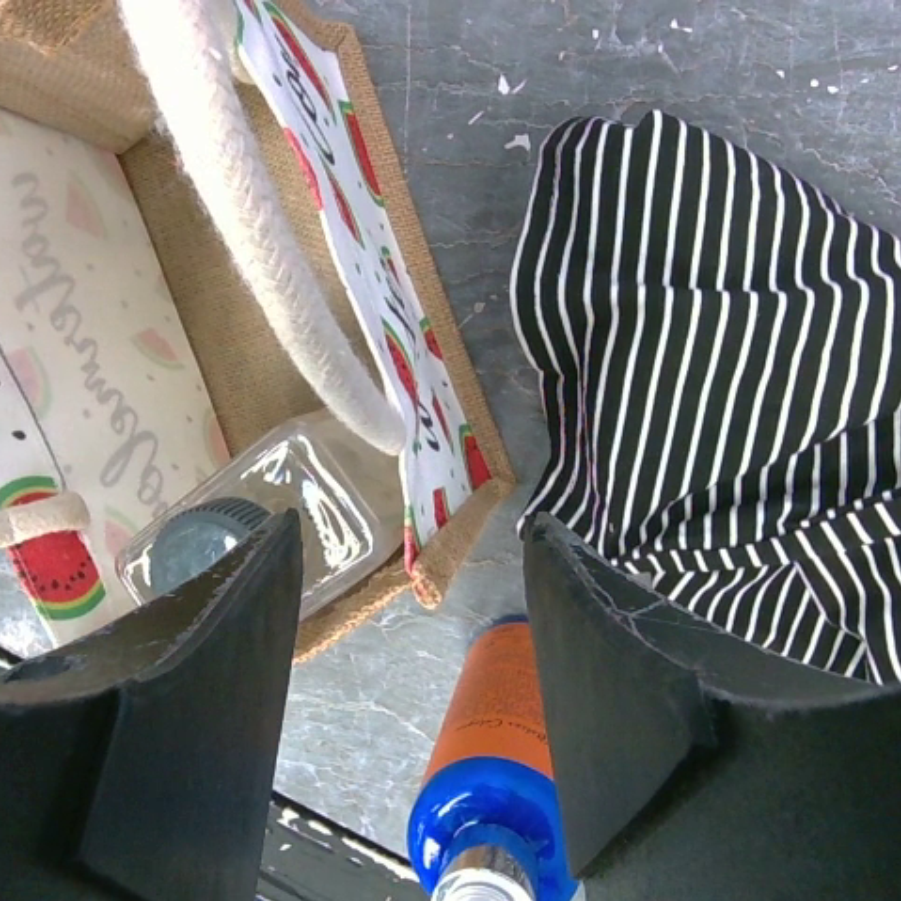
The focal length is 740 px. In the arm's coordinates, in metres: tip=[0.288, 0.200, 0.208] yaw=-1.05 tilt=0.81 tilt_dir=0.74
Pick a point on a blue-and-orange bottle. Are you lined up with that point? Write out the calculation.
Blue-and-orange bottle: pixel (484, 832)
Going straight down, the gripper lands at: (505, 446)
Gap right in the image ≈ 0.008 m, after correcting for the viewing angle (in raw pixels, the point is left of the landing spot)
Gap up in the image ≈ -0.103 m
Image right, in the arm's axes = (cos(yaw), sin(yaw)) = (cos(-1.05), sin(-1.05)) = (0.498, -0.867)
Image up, in the arm's axes = (-sin(yaw), cos(yaw)) = (0.867, 0.498)
Move = gap right × image right + gap up × image up = 0.008 × (0.498, -0.867) + (-0.103) × (0.867, 0.498) = (-0.085, -0.058) m
New position = tip + move = (0.288, 0.200) + (-0.085, -0.058) = (0.203, 0.142) m
Length of the move = √((-0.085)² + (-0.058)²) = 0.103 m
Lined up (within 0.02 m)? 0.103 ≥ 0.02, so no
